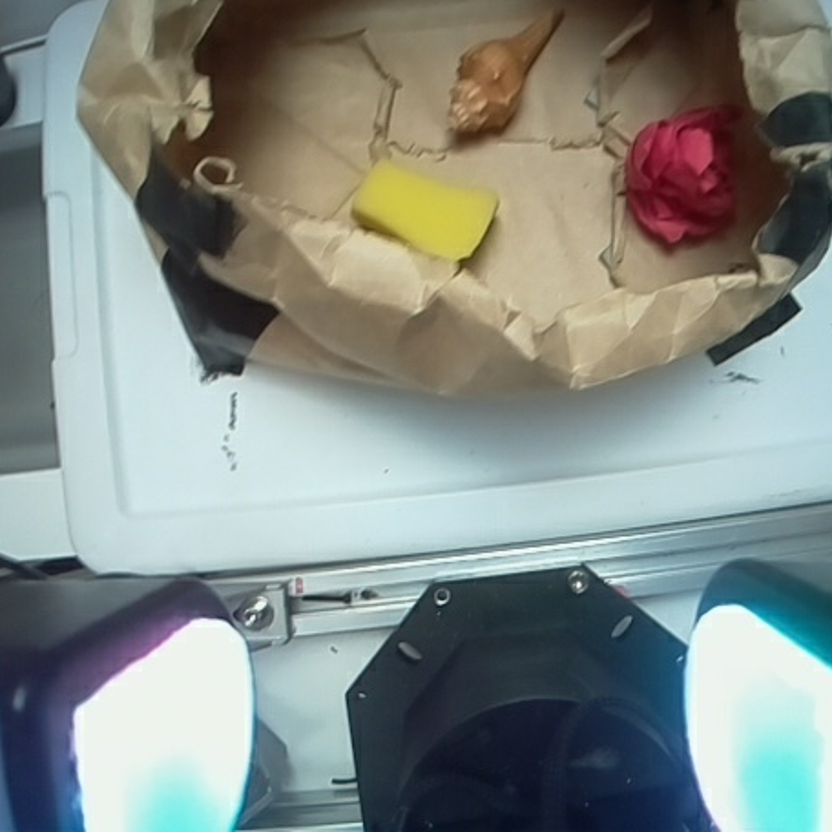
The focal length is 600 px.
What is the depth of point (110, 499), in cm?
28.7
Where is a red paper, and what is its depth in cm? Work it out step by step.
Location: (688, 174)
Edge pixels: (678, 245), (683, 114)
Apparent size = √((683 - 678)² + (245 - 114)²) = 131 px
Actual size ≈ 5.5 cm
Distance = focal length · actual size / apparent size = 600 · 5.5 / 131 = 25.2 cm
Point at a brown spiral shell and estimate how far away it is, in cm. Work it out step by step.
Location: (502, 75)
Edge pixels: (465, 51), (524, 80)
Apparent size = √((524 - 465)² + (80 - 51)²) = 66 px
Actual size ≈ 3.0 cm
Distance = focal length · actual size / apparent size = 600 · 3.0 / 66 = 27.3 cm
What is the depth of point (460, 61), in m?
0.279
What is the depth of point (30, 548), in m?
0.288
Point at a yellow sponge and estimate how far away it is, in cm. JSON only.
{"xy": [422, 212], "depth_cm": 25.7}
